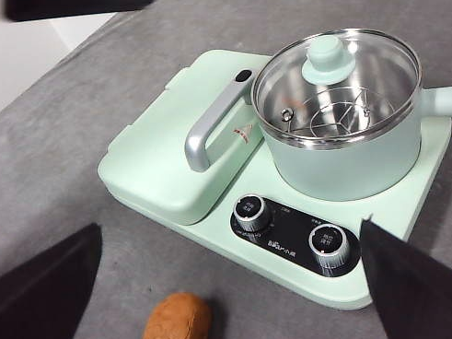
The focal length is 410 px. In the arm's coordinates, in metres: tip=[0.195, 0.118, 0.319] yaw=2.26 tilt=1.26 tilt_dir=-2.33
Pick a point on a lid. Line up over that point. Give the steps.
Lid: pixel (335, 86)
Going straight down, the gripper lands: below the picture
Error right in the picture ≈ 0.052 m
Error up in the picture ≈ 0.244 m
Picture right, in the arm's axes = (cos(yaw), sin(yaw)) = (cos(2.26), sin(2.26)) = (-0.636, 0.772)
Picture up, in the arm's axes = (-sin(yaw), cos(yaw)) = (-0.772, -0.636)
Move = error right · picture right + error up · picture up = 0.052 · (-0.636, 0.772) + 0.244 · (-0.772, -0.636) = (-0.221, -0.115) m
New position = tip + move = (0.195, 0.118) + (-0.221, -0.115) = (-0.026, 0.003) m
Length of the move = √((-0.221)² + (-0.115)²) = 0.249 m
Lined up before moving (within 0.02 m)? 0.249 ≥ 0.02, so no
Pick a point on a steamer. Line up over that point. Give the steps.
Steamer: pixel (347, 157)
Going straight down, the gripper lands: below the picture
Error right in the picture ≈ 0.045 m
Error up in the picture ≈ 0.185 m
Picture right, in the arm's axes = (cos(yaw), sin(yaw)) = (cos(2.26), sin(2.26)) = (-0.636, 0.772)
Picture up, in the arm's axes = (-sin(yaw), cos(yaw)) = (-0.772, -0.636)
Move = error right · picture right + error up · picture up = 0.045 · (-0.636, 0.772) + 0.185 · (-0.772, -0.636) = (-0.171, -0.083) m
New position = tip + move = (0.195, 0.118) + (-0.171, -0.083) = (0.024, 0.035) m
Length of the move = √((-0.171)² + (-0.083)²) = 0.190 m
Lined up before moving (within 0.02 m)? 0.190 ≥ 0.02, so no
